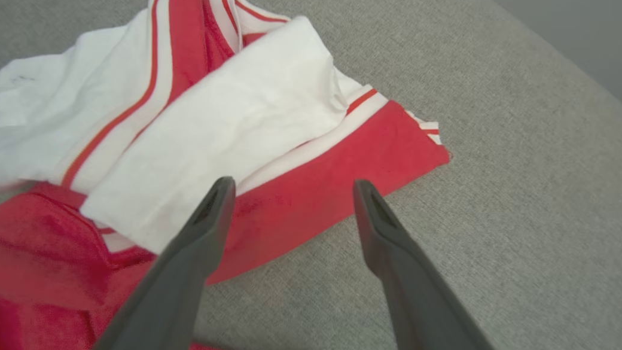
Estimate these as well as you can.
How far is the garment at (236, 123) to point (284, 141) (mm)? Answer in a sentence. The distance is about 24 mm.
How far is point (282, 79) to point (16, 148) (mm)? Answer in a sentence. The distance is about 128 mm.
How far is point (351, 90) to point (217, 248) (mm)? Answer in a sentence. The distance is about 113 mm.
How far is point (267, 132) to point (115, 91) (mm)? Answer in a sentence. The distance is about 84 mm.
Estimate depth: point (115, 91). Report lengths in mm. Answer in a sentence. It's roughly 140 mm from the lens.
